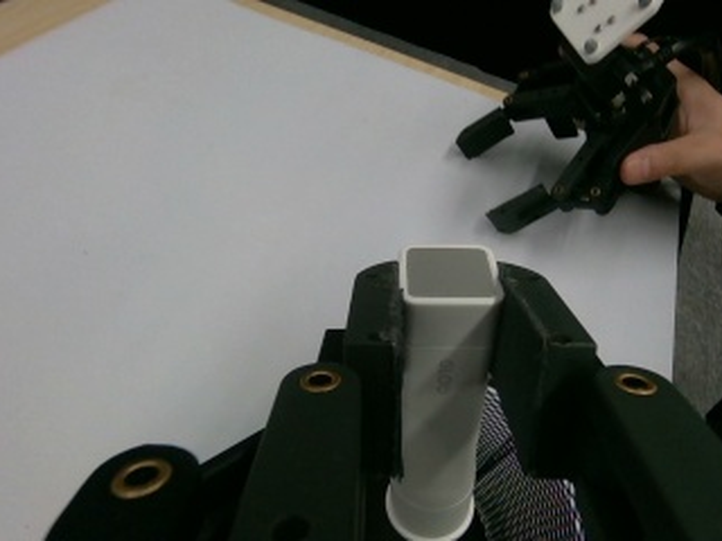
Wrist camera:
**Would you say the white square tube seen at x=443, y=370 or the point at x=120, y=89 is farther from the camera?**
The more distant is the point at x=120, y=89.

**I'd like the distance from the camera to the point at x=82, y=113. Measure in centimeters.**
35.1 cm.

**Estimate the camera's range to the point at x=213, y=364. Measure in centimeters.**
I'd estimate 24.9 cm.

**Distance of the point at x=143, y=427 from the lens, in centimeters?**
Roughly 22.9 cm.

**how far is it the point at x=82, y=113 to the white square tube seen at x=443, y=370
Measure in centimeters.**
My estimate is 35.3 cm.

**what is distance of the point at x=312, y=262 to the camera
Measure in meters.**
Around 0.292 m.

